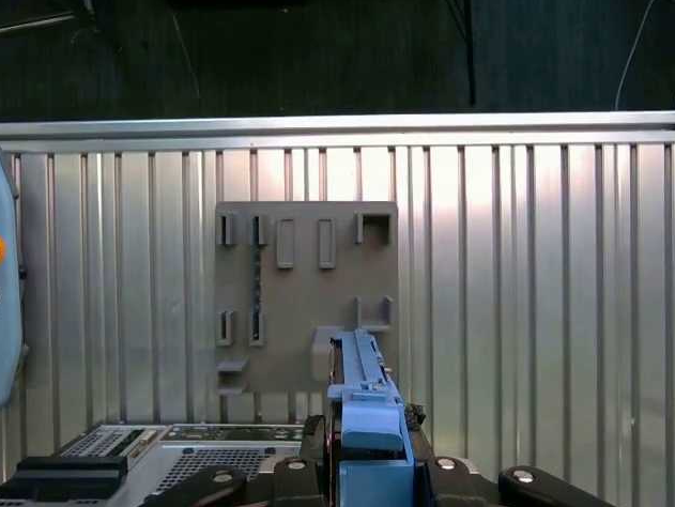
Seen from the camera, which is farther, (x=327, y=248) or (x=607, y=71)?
(x=607, y=71)

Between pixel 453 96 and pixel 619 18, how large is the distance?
0.576 metres

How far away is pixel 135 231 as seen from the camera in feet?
1.596

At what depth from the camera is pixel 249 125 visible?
1.585 ft

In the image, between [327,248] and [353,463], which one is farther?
[327,248]

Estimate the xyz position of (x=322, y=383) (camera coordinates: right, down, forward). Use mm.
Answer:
(-17, 148, 480)

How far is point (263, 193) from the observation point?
485 mm

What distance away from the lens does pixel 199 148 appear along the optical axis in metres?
0.484

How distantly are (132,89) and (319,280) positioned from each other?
117.6 centimetres

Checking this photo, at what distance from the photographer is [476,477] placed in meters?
0.109

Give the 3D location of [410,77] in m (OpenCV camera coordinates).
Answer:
(0.222, -0.538, 1.293)

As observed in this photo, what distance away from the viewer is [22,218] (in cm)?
48.8

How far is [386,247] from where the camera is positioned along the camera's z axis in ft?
1.567

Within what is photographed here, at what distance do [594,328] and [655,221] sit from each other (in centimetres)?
14.2

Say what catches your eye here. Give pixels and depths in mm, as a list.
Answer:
- blue rail (363,393): 147 mm

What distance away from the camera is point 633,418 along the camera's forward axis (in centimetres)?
48.6

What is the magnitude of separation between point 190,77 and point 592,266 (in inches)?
49.25

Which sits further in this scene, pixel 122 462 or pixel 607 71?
pixel 607 71
